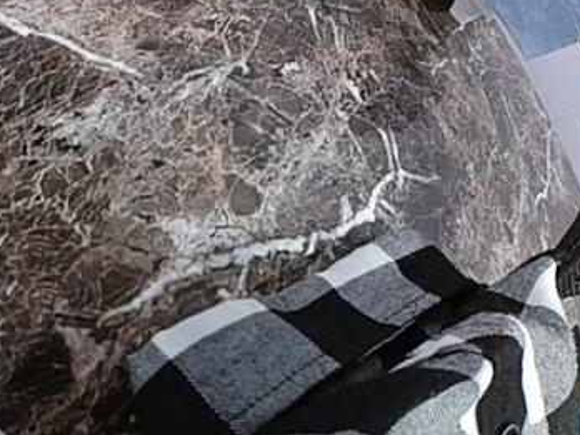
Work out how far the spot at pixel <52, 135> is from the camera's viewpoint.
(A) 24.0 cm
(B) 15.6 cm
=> B
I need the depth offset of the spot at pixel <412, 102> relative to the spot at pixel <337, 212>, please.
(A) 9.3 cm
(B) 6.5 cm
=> A
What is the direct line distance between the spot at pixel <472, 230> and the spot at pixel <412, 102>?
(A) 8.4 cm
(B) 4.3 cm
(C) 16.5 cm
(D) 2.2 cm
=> A
